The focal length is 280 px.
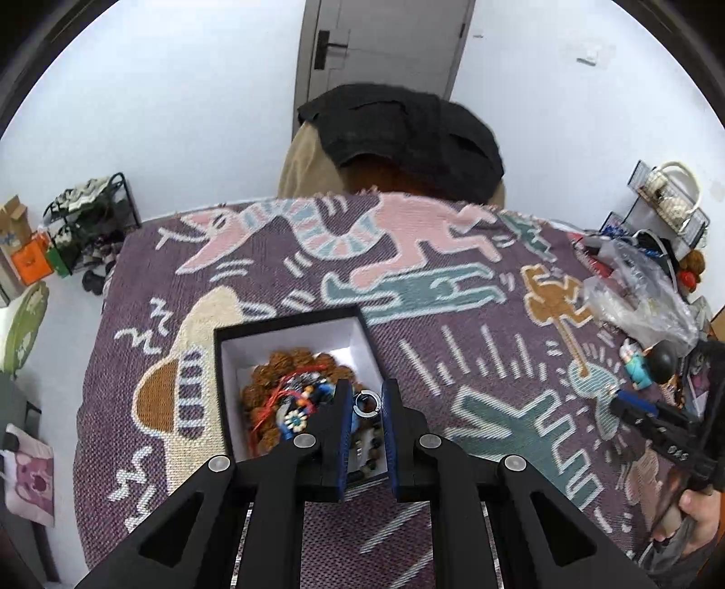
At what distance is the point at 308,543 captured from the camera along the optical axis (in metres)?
0.14

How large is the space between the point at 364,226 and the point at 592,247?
517 millimetres

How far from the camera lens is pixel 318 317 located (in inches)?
7.67

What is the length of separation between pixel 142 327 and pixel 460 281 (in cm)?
35.5

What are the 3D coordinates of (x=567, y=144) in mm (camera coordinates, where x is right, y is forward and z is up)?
(759, 689, 639)

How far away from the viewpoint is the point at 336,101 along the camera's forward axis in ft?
1.45

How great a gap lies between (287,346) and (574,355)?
0.33 metres

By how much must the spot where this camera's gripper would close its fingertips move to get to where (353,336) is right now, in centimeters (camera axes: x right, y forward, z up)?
(-0.8, 8.1, 1.9)

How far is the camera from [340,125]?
0.43 meters

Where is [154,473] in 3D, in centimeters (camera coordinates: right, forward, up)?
(-16.1, 14.1, -12.1)

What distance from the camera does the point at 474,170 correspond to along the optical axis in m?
0.53

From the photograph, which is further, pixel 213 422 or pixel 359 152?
pixel 359 152

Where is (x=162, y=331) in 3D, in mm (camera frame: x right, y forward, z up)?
(-194, 216, -16)

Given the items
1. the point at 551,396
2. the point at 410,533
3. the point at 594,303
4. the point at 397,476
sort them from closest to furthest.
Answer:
1. the point at 397,476
2. the point at 410,533
3. the point at 551,396
4. the point at 594,303

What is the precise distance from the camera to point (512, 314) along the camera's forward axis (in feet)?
0.99

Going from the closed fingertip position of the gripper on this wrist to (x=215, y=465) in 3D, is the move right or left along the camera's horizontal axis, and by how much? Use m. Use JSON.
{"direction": "left", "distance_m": 0.043}

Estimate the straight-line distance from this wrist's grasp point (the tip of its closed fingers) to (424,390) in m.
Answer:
0.11

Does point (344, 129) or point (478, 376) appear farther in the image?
point (344, 129)

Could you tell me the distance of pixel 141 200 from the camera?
3.826ft

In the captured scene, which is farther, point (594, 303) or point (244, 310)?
point (594, 303)

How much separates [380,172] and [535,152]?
32.09 inches

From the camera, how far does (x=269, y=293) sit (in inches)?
10.47

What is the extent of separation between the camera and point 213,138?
1099mm

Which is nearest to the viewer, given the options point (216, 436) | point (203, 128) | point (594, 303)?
point (216, 436)

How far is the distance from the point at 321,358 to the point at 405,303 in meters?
0.12

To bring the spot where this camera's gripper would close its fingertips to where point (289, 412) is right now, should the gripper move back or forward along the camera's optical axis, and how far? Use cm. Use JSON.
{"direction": "forward", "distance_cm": 3.4}

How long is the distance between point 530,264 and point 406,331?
26.5 cm
